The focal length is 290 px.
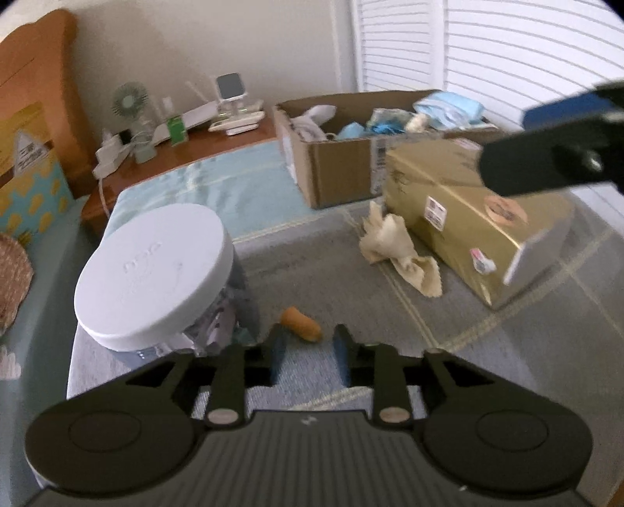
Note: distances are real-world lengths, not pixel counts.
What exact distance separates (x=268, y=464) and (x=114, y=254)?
5.90 inches

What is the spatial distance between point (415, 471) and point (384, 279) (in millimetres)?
162

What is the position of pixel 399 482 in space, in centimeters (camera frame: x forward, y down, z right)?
(3.9, 3.9, 1.6)

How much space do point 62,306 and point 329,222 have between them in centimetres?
50.2

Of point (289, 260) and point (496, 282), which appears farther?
point (289, 260)

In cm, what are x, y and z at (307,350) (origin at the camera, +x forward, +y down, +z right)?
(16.7, 5.2, -0.1)

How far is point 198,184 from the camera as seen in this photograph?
334 mm

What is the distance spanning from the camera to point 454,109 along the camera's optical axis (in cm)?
25.6

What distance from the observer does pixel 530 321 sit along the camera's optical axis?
0.498ft

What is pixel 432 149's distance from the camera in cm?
20.2

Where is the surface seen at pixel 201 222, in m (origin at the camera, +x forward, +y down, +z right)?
(0.150, -0.022, -0.058)

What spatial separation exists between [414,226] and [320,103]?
200 mm

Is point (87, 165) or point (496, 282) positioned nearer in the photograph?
point (496, 282)

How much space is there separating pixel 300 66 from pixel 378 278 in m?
0.862

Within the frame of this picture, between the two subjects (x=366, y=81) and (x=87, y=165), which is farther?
(x=366, y=81)

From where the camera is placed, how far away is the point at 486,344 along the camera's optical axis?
0.487 feet

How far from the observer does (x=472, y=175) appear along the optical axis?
170 mm

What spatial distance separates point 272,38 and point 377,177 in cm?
77.0

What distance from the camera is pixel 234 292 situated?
0.498ft

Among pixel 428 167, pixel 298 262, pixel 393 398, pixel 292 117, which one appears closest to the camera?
pixel 393 398

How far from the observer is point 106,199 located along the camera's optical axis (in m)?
0.493

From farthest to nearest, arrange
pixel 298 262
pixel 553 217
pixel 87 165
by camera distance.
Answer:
1. pixel 87 165
2. pixel 298 262
3. pixel 553 217

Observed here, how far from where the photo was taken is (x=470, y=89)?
0.380 metres
